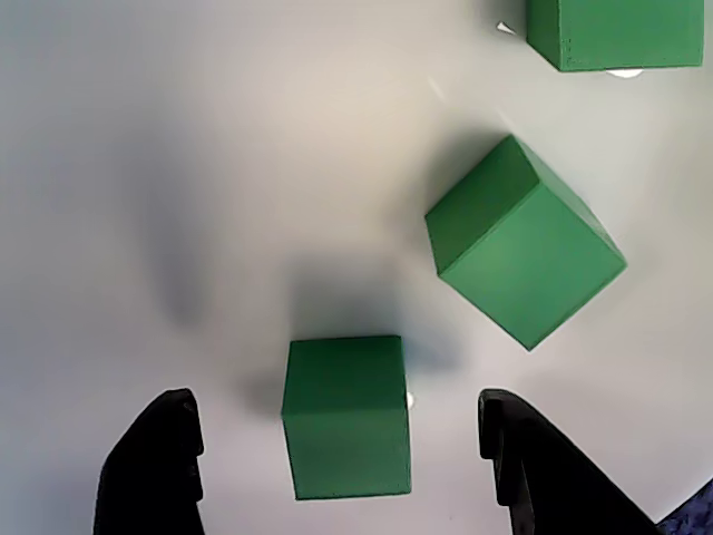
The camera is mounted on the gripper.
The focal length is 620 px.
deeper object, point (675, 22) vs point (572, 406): point (572, 406)
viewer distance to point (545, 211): 8.4 centimeters
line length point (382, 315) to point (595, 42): 6.6 centimeters
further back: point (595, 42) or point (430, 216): point (430, 216)
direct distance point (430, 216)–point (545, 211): 2.7 centimeters
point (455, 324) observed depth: 12.0 centimeters
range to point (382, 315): 11.8 centimeters
